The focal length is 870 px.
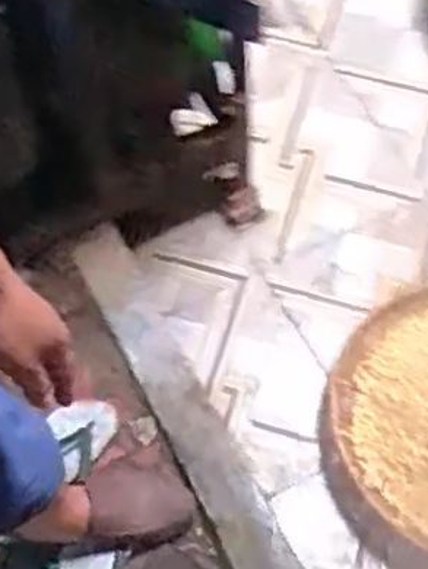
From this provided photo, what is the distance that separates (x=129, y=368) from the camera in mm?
1453

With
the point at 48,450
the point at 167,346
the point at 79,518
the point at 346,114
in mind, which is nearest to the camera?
the point at 48,450

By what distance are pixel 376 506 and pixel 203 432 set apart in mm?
334

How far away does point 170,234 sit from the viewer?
5.559ft

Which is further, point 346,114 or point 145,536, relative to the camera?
point 346,114

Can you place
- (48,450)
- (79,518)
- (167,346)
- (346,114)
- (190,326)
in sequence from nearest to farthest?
(48,450)
(79,518)
(167,346)
(190,326)
(346,114)

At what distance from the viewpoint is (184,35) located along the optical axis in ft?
4.64

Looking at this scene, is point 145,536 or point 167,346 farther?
point 167,346

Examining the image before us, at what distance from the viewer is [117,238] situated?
1570 millimetres

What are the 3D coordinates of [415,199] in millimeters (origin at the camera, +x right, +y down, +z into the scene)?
(415, -175, 1793)

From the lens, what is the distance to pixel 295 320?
166.6 cm

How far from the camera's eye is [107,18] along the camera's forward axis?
1.40 meters

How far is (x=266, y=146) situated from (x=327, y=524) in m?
0.79

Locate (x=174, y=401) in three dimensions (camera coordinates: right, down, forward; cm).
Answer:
(-6.5, 19.5, 142.7)

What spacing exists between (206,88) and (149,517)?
0.75 metres

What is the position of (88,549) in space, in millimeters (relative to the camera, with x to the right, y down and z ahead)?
(-194, 410, 1329)

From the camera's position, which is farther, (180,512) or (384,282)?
(384,282)

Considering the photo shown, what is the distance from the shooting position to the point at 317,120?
189.2cm

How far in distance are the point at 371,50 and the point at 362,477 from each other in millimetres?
987

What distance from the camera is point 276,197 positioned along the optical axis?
70.16 inches

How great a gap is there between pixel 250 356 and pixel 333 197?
0.41 metres

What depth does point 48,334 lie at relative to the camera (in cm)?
68.0

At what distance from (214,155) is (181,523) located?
68.8 centimetres
